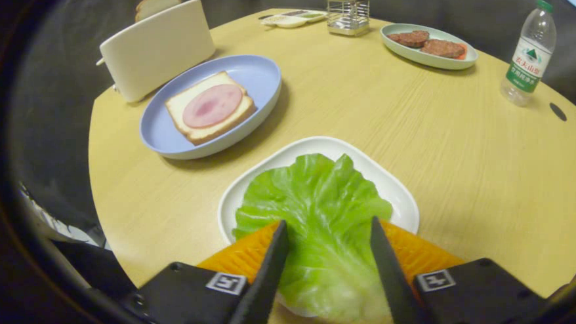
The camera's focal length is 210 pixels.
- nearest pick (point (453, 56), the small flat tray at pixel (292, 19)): Point (453, 56)
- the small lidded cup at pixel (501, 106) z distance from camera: Not in view
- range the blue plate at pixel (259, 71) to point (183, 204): 23 cm
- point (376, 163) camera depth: 19 cm
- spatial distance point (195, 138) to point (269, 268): 18 cm
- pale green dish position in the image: (393, 45)
